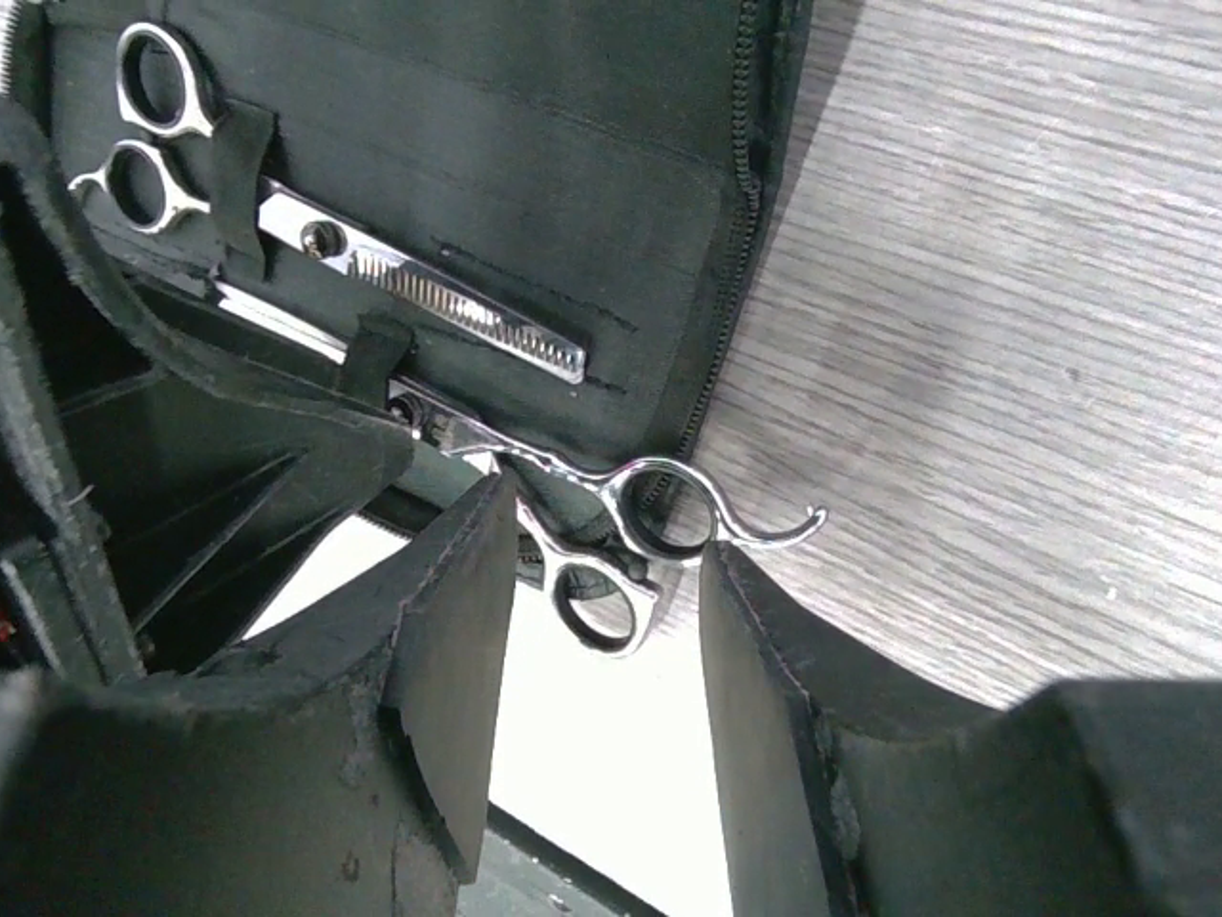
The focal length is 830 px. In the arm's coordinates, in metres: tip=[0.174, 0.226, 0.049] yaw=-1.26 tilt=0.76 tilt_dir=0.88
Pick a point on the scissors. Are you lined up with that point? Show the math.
Scissors: at (321, 234)
Spot straight below the gripper: (678, 500)
Error right in the image ≈ -0.086 m
Error up in the image ≈ 0.056 m
Image right, in the arm's axes = (cos(yaw), sin(yaw)) = (cos(-1.26), sin(-1.26)) = (0.306, -0.952)
Image up, in the arm's axes = (-sin(yaw), cos(yaw)) = (0.952, 0.306)
Move = error right × image right + error up × image up = -0.086 × (0.306, -0.952) + 0.056 × (0.952, 0.306) = (0.027, 0.099) m
Target = tip + move = (0.174, 0.226) + (0.027, 0.099) = (0.201, 0.325) m
Length of the move = √(0.027² + 0.099²) = 0.103 m
Lined up (within 0.02 m)? 0.103 ≥ 0.02, so no
